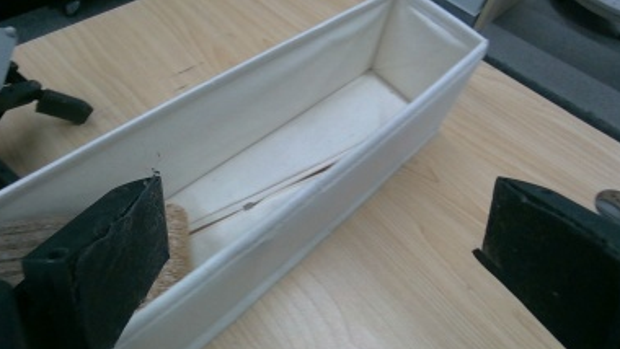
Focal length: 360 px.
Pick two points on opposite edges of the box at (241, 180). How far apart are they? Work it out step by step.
Physical size ~ 14.6 cm
Edges: (192, 90), (289, 268)
Size in pixels = sqrt((289 - 192)**2 + (268 - 90)**2) = 203 px
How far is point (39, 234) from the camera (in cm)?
19.3
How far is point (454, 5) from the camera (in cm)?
144.5
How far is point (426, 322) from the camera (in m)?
0.258
